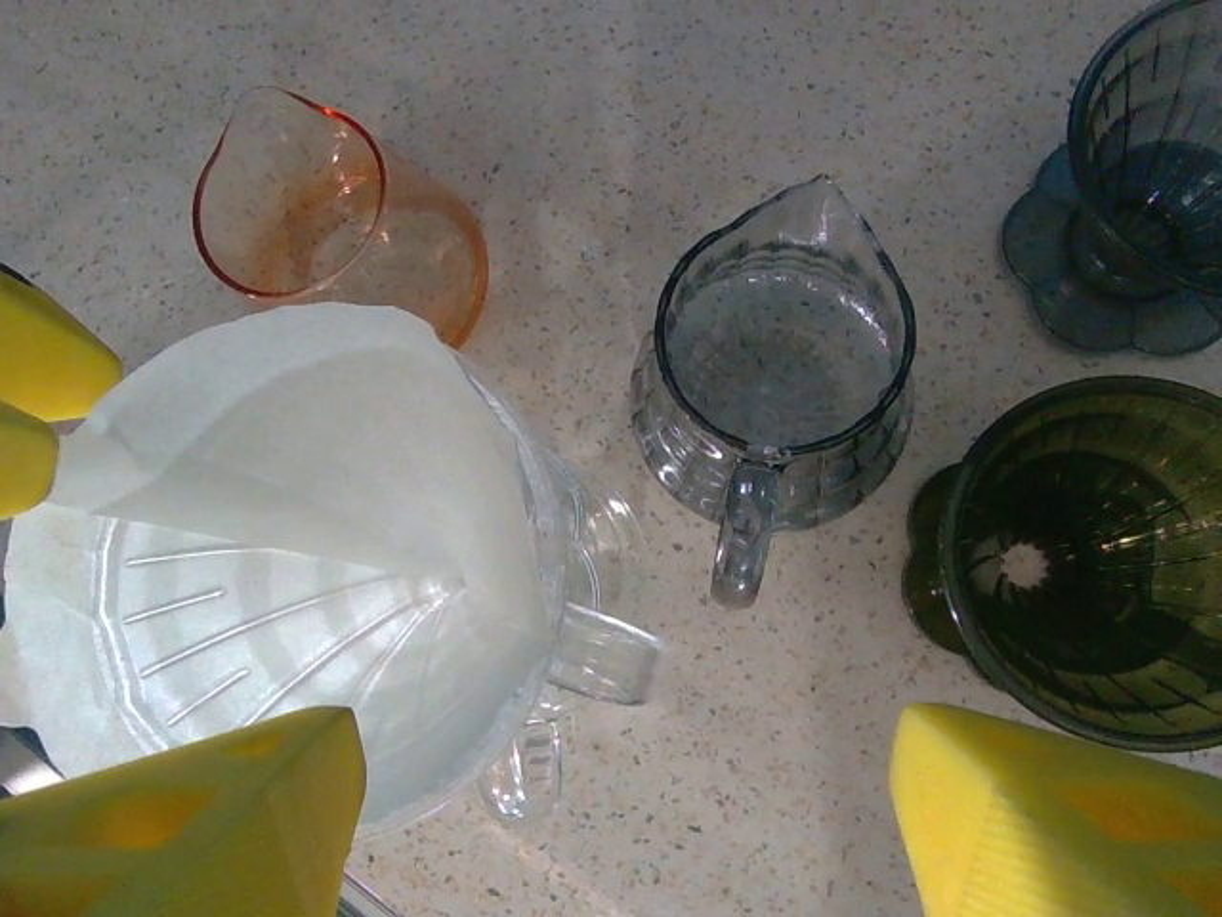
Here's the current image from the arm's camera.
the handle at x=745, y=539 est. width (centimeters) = 1.5
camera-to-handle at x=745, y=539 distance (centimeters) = 22.6
